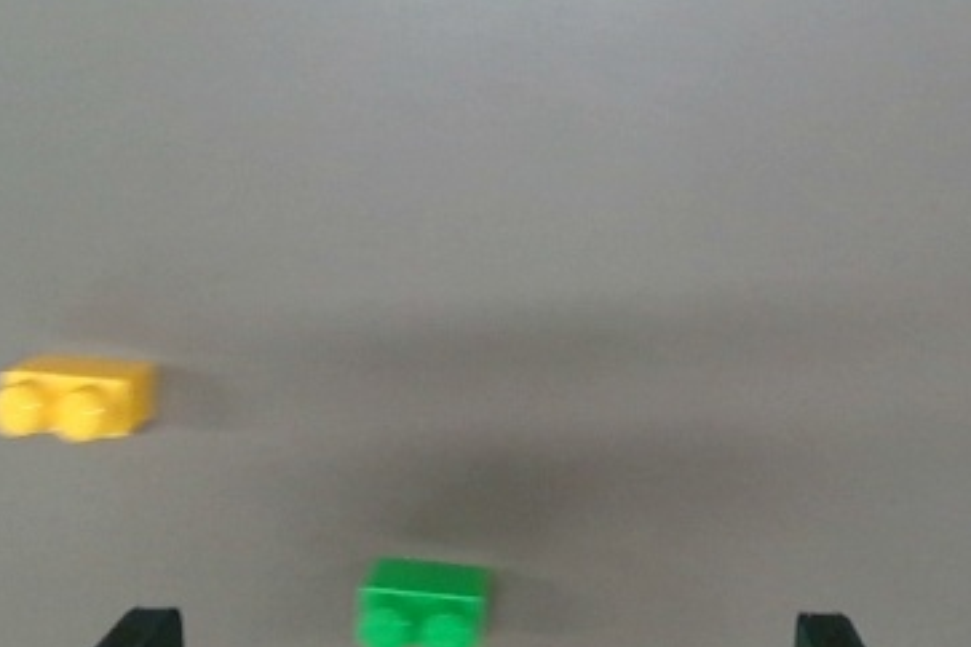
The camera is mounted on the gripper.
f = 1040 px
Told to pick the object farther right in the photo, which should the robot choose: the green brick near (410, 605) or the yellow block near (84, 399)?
The green brick.

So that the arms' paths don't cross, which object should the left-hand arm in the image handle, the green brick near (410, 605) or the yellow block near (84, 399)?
The yellow block.

